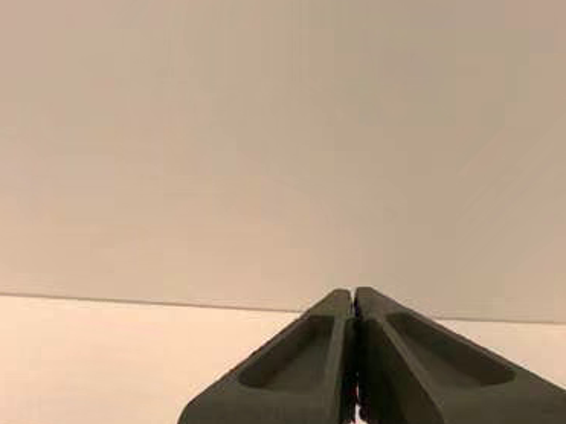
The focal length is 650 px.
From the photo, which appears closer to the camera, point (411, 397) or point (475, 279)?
point (411, 397)

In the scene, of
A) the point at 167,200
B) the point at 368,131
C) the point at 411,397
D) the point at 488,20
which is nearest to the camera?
the point at 411,397

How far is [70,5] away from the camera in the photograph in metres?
0.570

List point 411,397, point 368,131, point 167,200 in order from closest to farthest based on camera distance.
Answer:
point 411,397 < point 368,131 < point 167,200

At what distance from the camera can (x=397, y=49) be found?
54.3 centimetres

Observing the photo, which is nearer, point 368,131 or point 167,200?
point 368,131

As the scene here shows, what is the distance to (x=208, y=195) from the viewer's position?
64.3 cm

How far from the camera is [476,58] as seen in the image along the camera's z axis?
0.537m

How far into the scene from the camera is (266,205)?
638 millimetres

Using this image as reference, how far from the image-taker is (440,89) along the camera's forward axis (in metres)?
0.554

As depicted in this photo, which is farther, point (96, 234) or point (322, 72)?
point (96, 234)

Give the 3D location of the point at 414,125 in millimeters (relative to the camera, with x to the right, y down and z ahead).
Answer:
(118, -77, 575)

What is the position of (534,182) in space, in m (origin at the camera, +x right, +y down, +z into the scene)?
(0.232, -0.027, 0.584)

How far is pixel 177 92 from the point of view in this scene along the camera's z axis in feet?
1.948

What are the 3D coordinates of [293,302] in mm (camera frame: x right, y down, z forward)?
(13, 96, 691)

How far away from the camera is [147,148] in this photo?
62.8cm

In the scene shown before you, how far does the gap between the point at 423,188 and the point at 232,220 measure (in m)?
0.191

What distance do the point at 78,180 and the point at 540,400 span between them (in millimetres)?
628

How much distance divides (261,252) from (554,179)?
0.291 m

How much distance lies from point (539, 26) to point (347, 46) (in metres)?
0.158

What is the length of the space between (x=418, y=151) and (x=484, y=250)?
0.408 feet

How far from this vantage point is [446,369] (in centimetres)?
9.5

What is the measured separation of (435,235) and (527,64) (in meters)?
0.182
